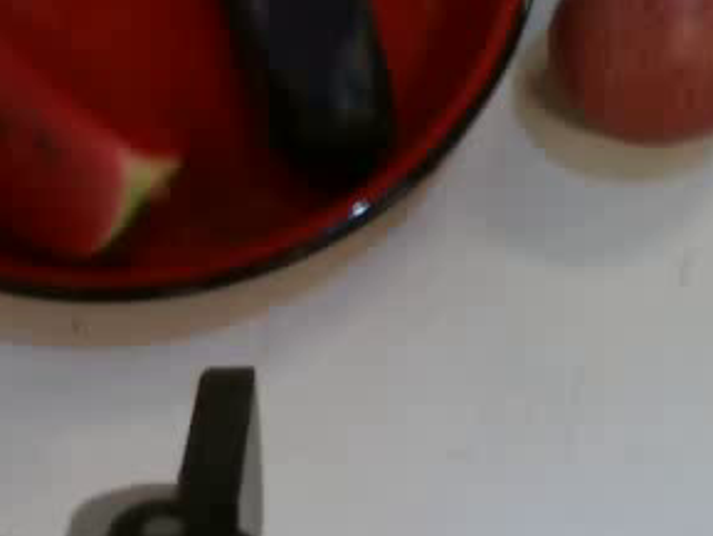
Q1. How far off is the point at (245, 117) from whoever took this picture, in cm? Round it.
A1. 44 centimeters or so.

Q2. If I drew a straight line from the fruit seen at (672, 33) to the point at (650, 534), how long would it be, in cm? Round it.
A2. About 13 centimeters, straight-line.

Q3. What's the depth of the fruit seen at (672, 33) in this frame, in cm? Round it.
A3. It's 40 centimeters away.

Q4. Where along the depth axis is the point at (539, 226), counting from the camera, in cm? Round it.
A4. I'd say 43 centimeters.

Q5. camera to the point at (536, 522) distance pls
Use cm. Round it.
A5. 40 centimeters or so.

Q6. Depth to the point at (455, 371), please. Use cm. Round it.
A6. Depth: 42 centimeters.

